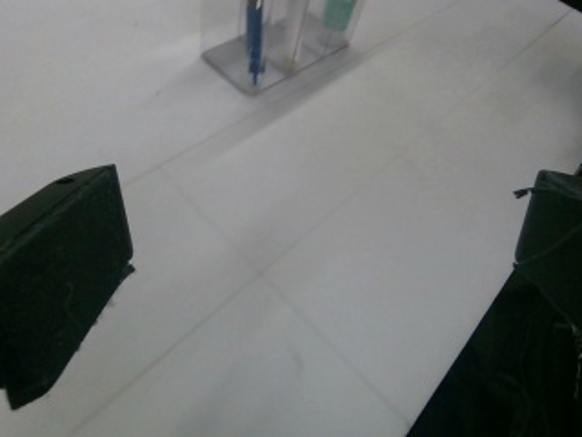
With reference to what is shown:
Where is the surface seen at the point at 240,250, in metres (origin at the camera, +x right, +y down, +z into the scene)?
(-0.028, 0.018, 0.223)

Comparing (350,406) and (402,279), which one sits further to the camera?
(402,279)

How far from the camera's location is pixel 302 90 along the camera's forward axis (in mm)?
305

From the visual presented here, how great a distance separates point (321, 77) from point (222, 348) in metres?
0.23

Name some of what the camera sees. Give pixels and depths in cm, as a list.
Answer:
- holder (280, 40): 28.3 cm

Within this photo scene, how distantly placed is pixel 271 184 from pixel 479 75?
0.25m

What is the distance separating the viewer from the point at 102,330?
18.6 centimetres

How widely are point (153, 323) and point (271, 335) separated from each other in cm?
5.8

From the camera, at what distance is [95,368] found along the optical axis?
6.96 inches

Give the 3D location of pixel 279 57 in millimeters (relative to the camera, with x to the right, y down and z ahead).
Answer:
(-9, -124, 303)

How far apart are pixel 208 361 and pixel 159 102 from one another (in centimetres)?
17.5

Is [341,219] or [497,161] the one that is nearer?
[341,219]

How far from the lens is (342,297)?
0.722 feet

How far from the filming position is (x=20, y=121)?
23.9cm

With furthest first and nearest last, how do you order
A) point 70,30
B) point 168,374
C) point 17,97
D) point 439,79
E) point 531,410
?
1. point 439,79
2. point 70,30
3. point 17,97
4. point 531,410
5. point 168,374

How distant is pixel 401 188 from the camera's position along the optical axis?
0.27 metres

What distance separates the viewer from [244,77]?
0.979ft

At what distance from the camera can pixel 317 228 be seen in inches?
9.48
